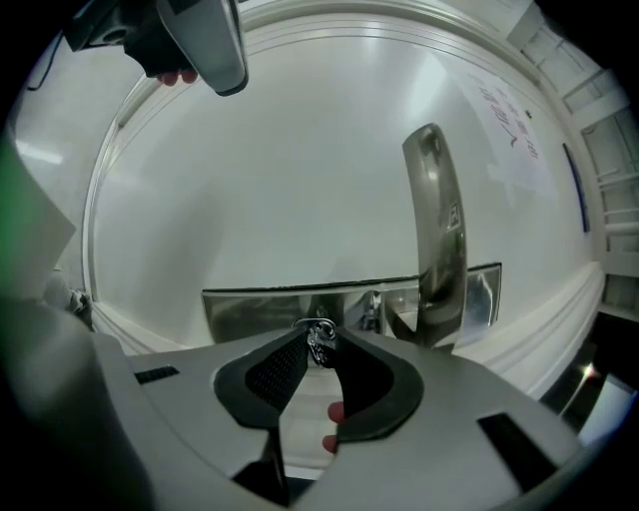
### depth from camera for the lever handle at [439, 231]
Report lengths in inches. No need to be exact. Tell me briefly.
It's 2 inches away.

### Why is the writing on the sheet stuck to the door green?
It isn't green; it's reddish.

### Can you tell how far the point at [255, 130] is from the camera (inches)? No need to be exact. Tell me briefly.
It's 5 inches away.

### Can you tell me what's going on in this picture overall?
A gripper with black, textured fingertips is positioned close to a white door fitted with a shiny metal plate and a lever handle. A sheet with reddish writing is on the door, and some fingertips are visible near the gripper. The view is strongly curved, as if through a fisheye lens.

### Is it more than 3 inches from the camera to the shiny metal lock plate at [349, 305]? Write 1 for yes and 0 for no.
1

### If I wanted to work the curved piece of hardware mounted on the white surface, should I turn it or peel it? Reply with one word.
Turn

